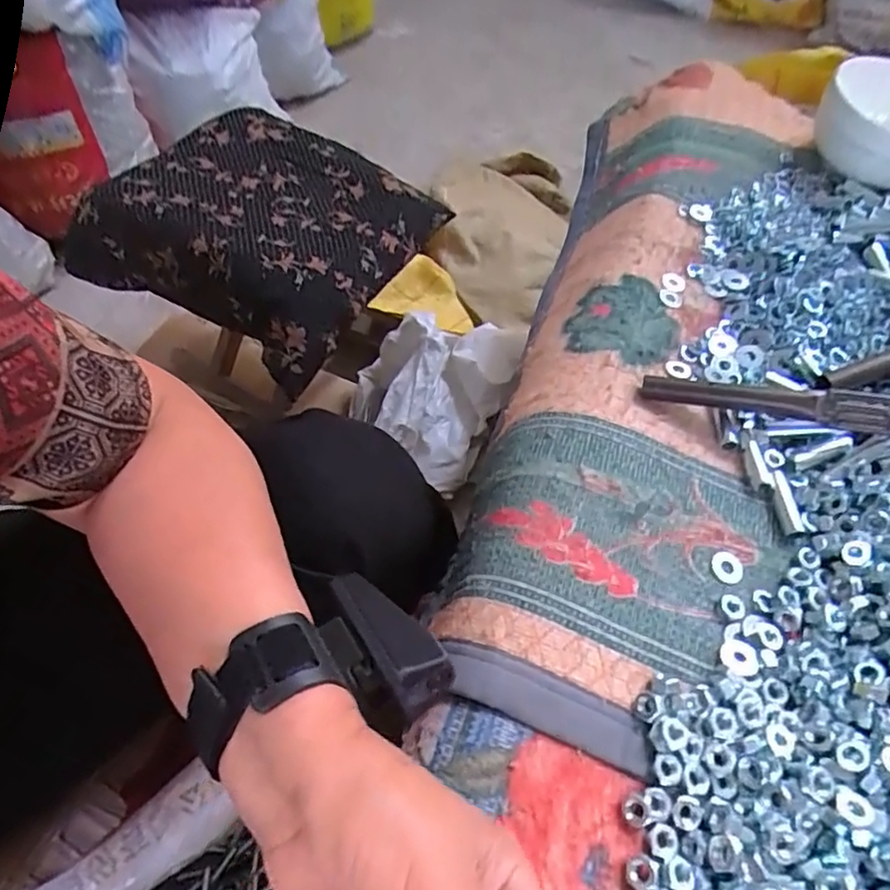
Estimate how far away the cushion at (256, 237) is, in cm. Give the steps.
Opposite edges: (96, 185), (348, 331)
Real size ~ 35.8 cm
Size in the image = sqrt((348 - 96)**2 + (331 - 185)**2) = 291 px
Focal length ~ 630 px
Distance from the camera = focal length * real size / size in the image = 630 * 35.8 / 291 = 77.5 cm
